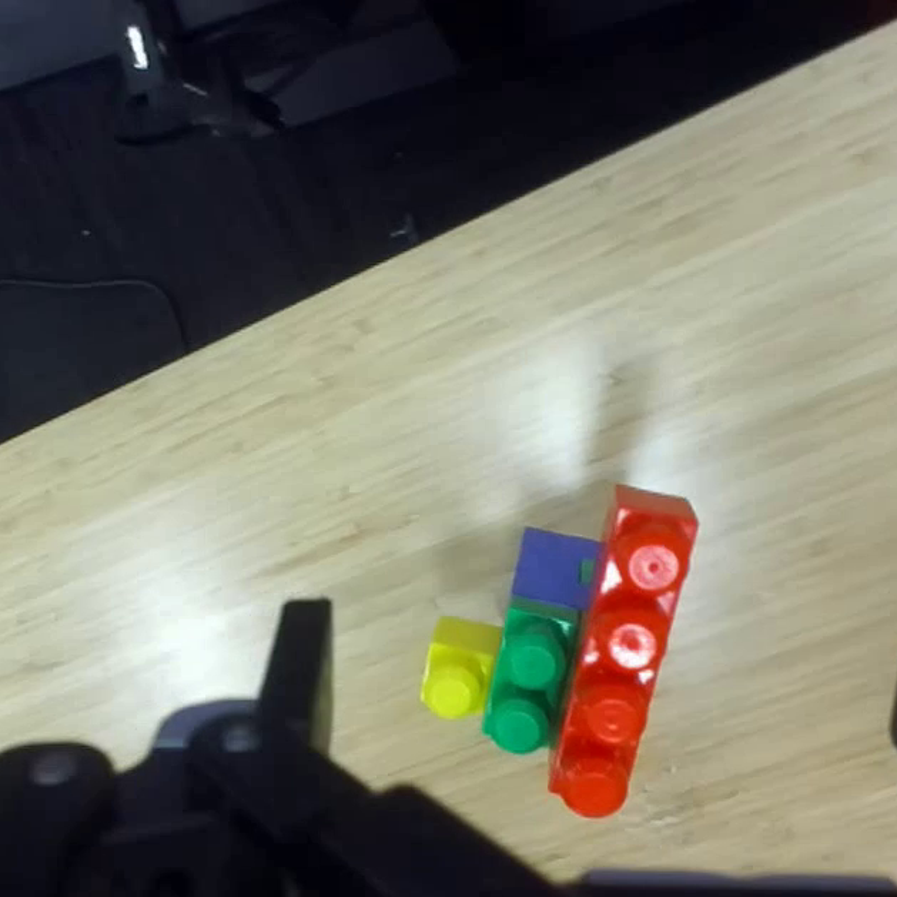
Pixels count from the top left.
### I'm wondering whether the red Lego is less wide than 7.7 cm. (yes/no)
yes

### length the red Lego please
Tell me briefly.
Along its longest axis, the red Lego measures 13.7 cm.

